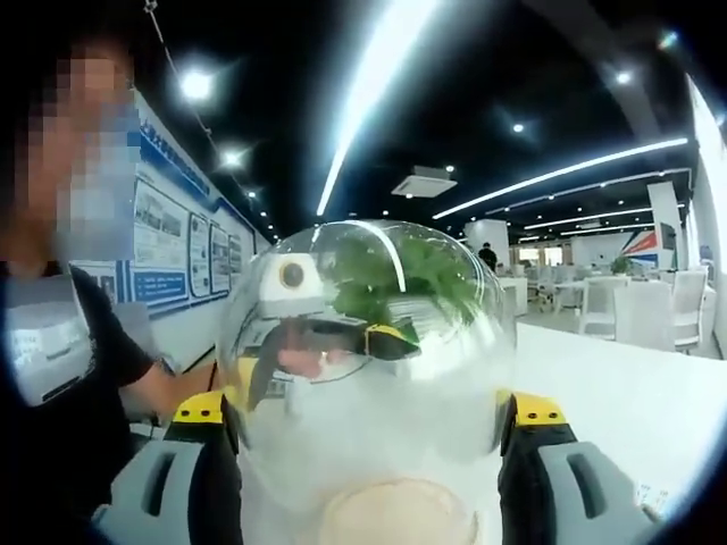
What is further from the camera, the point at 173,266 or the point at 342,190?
the point at 342,190

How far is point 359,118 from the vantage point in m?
2.143

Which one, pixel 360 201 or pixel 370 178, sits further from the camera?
pixel 360 201

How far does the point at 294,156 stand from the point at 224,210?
5.573 ft

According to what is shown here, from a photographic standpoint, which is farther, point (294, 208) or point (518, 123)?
point (294, 208)

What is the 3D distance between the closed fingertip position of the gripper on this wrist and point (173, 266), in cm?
270.3

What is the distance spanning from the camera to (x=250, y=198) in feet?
13.745

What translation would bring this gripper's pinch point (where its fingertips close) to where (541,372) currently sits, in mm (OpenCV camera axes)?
(400, 176, 324)

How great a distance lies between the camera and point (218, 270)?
3.257 m

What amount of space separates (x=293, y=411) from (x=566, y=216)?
20.998ft

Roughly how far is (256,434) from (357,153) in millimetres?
3551

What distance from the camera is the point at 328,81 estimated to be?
66.09 inches

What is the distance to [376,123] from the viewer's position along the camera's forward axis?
7.956 feet

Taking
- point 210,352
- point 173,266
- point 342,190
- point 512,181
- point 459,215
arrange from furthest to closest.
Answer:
point 459,215
point 342,190
point 512,181
point 210,352
point 173,266

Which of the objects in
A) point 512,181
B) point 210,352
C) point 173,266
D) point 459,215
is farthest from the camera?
point 459,215

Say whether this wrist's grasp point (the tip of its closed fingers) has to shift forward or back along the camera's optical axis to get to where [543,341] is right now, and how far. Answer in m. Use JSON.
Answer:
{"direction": "forward", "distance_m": 0.540}

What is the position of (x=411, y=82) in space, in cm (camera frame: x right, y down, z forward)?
(36.8, -190.6, 172.8)

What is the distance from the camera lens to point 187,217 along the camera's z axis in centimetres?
216.8

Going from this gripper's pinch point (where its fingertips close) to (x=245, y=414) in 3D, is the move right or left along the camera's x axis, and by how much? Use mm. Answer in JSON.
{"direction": "left", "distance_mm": 61}

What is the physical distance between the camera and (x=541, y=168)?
9.453 ft

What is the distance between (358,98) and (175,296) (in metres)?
2.693

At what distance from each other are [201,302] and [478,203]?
517.6cm

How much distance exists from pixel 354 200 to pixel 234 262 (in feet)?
8.953

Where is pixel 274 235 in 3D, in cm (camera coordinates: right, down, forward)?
(-266.5, -116.3, 599.4)

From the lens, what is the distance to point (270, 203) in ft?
14.790

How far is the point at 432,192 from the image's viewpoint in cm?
407.2

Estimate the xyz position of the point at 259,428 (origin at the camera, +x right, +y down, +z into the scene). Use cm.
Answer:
(-4.3, 5.6, 7.0)
